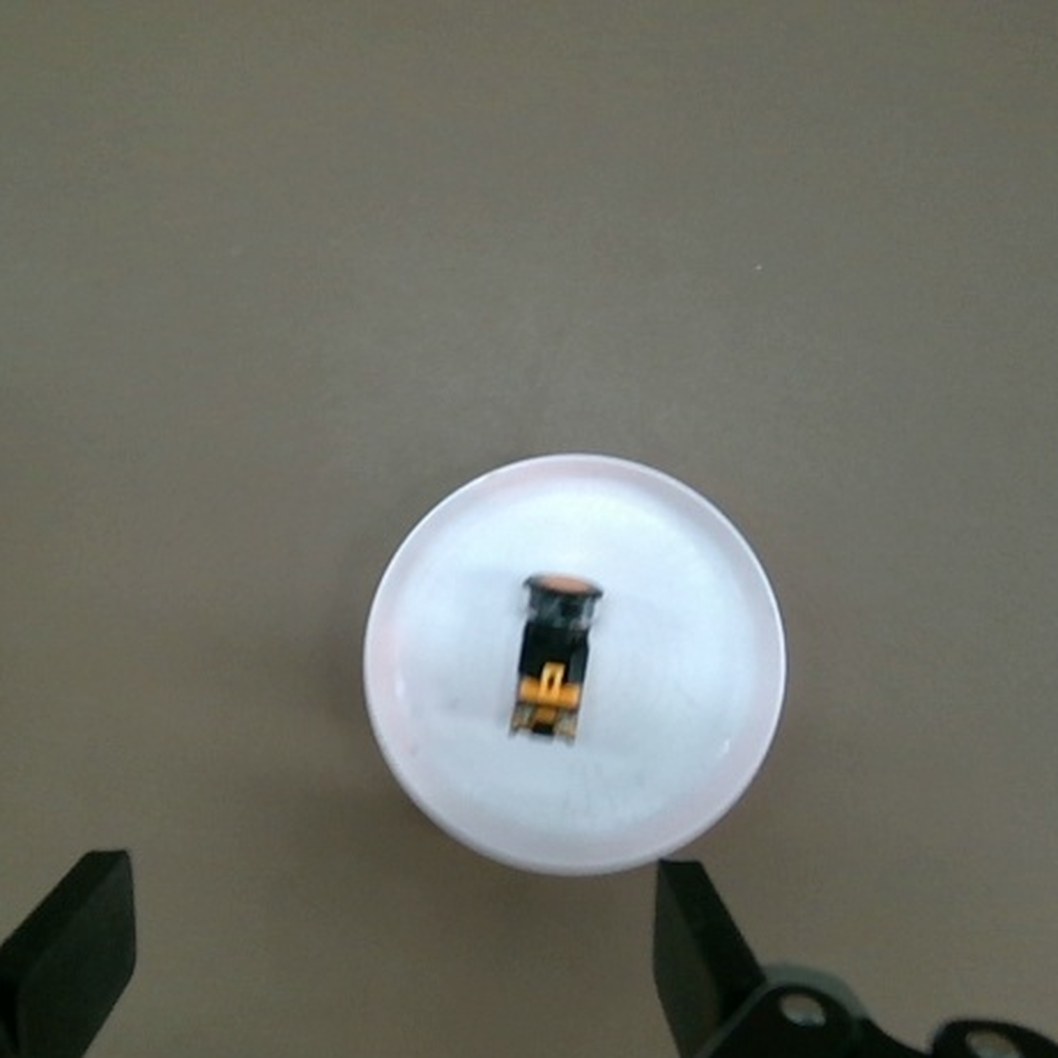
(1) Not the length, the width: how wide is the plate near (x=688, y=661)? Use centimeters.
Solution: 18.4 cm
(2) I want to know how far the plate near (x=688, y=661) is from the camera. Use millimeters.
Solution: Maybe 397 mm.
